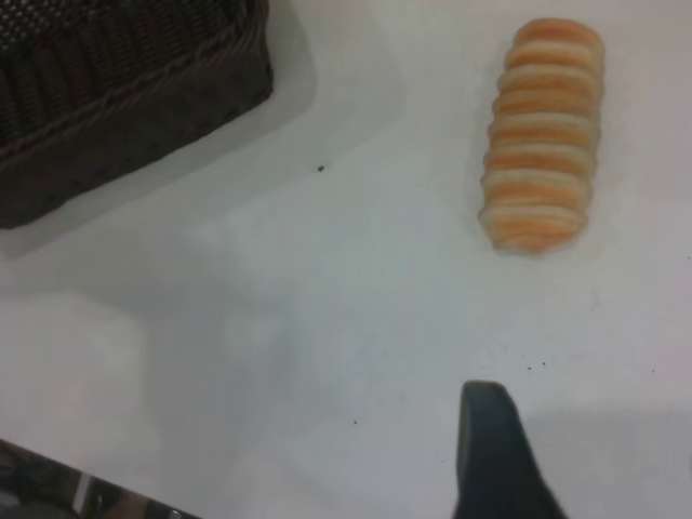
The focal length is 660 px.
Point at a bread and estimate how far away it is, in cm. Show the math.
Pixel: (544, 135)
Opposite edges: (489, 129), (598, 143)
Size in the image = sqrt((598 - 489)**2 + (143 - 129)**2) = 110 px
Actual size ~ 6.4 cm
Depth = focal length * actual size / size in the image = 660 * 6.4 / 110 = 38.4 cm
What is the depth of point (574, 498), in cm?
37.4
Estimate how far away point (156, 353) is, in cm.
46.0
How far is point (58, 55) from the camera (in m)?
0.517
